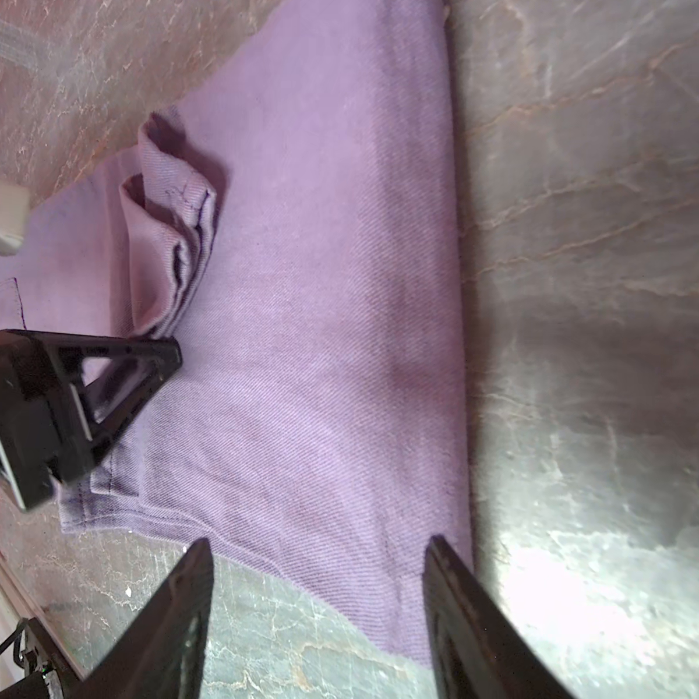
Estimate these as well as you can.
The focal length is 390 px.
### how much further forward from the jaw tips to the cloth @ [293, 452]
7.0 centimetres ahead.

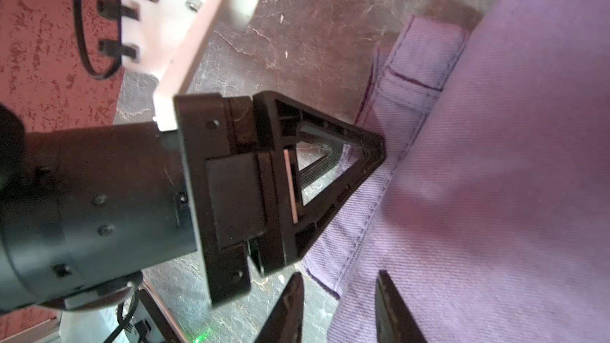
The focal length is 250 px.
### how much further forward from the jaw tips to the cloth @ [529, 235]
1.7 centimetres ahead.

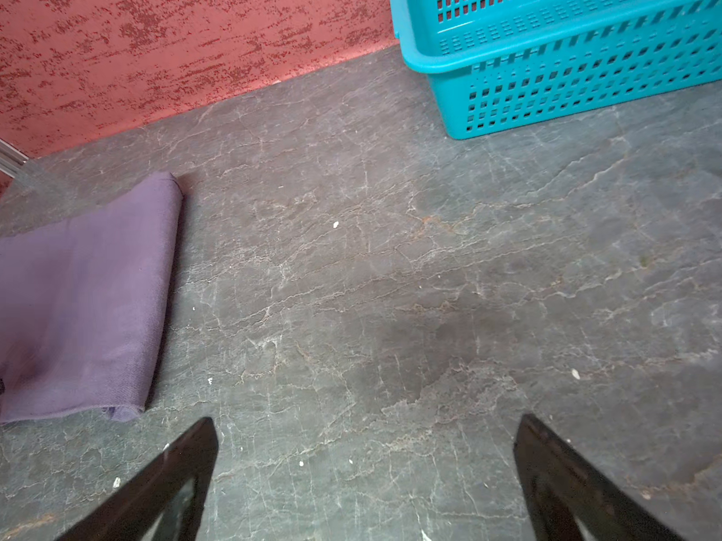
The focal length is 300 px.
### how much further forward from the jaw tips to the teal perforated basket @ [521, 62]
21.7 centimetres ahead.

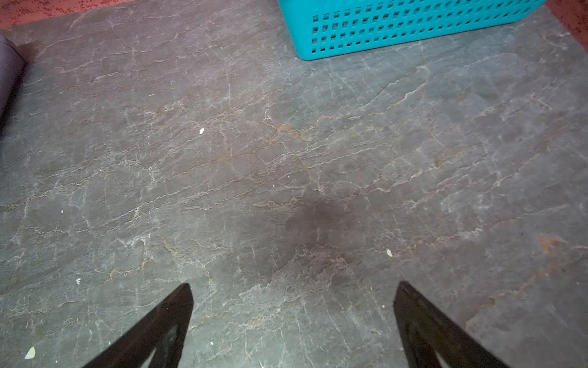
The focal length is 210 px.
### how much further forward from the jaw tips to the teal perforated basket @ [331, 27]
20.1 centimetres ahead.

